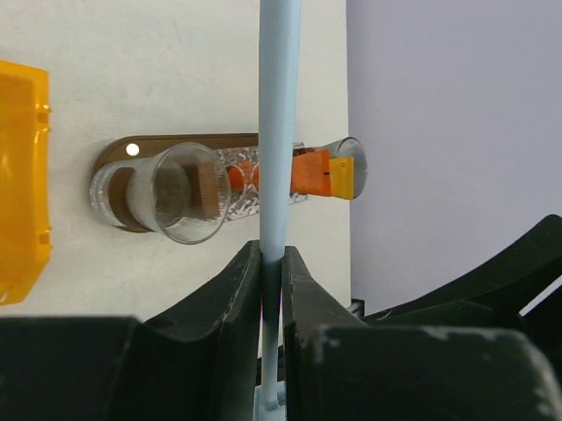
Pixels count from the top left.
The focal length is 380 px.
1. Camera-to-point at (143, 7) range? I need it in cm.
41.5 centimeters
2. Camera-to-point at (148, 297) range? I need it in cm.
43.6 centimeters
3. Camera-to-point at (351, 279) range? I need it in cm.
83.4 centimeters
